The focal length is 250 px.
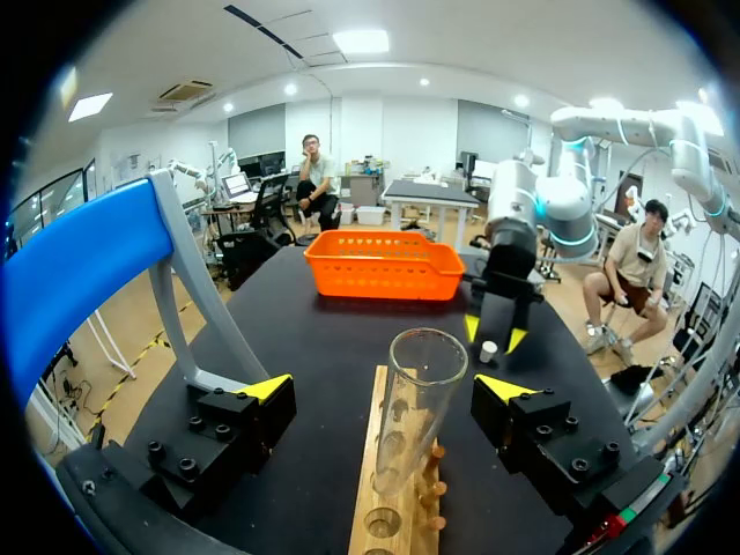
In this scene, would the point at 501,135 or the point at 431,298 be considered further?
the point at 501,135

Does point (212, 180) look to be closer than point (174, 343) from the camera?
No

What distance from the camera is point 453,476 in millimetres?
184

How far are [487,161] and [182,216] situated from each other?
5707 millimetres

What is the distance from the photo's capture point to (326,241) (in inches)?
20.67

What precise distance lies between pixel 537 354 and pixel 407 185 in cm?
212.6

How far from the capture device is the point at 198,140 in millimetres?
3501

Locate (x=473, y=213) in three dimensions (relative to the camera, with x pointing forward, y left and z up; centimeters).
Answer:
(448.5, -182.7, 150.6)

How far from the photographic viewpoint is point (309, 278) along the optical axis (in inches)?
20.81

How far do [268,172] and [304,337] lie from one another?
5.867m

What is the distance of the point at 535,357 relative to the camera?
0.324m

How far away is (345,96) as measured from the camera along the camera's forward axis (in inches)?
150.19

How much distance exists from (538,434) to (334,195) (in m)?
2.584

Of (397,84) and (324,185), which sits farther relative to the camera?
(397,84)

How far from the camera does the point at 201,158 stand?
3.781 metres

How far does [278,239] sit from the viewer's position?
60.44 inches

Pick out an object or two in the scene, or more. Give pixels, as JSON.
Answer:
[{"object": "test tube", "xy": [416, 405]}]

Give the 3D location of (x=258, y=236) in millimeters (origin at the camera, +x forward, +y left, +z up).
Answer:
(1329, 744, 318)
